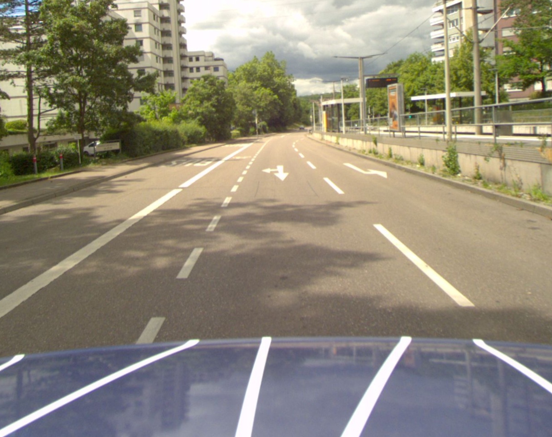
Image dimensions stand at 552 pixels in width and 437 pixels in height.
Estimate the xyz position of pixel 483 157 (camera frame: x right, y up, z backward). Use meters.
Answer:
(4.75, 1.42, -9.48)

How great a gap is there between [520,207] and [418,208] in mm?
1709

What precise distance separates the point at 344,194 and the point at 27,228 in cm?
664

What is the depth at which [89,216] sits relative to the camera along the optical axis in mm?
8460

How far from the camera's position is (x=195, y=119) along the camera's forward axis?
4218 centimetres

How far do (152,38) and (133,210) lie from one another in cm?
7381

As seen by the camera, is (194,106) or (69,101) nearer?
(69,101)

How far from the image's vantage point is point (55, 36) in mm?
16020

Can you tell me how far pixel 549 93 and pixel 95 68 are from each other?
176 feet

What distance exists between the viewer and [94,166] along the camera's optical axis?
19981mm

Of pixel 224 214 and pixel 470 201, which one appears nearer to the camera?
pixel 224 214

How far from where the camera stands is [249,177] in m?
14.0

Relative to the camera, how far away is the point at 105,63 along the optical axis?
19117 mm

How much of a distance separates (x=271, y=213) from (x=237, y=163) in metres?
11.8

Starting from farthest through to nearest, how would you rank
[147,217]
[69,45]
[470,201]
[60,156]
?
[60,156] > [69,45] > [470,201] > [147,217]

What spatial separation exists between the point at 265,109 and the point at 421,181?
66.9 m

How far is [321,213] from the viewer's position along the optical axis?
802cm

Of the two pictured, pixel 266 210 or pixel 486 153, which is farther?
pixel 486 153

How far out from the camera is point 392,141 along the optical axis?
16.6 metres

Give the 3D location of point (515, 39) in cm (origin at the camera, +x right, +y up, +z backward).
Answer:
(2909, 2147, -4721)

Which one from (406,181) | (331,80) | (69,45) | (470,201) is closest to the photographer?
(470,201)

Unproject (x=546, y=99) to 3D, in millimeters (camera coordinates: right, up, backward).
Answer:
(30462, 13364, -45362)

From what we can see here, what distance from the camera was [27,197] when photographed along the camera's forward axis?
10.7 meters
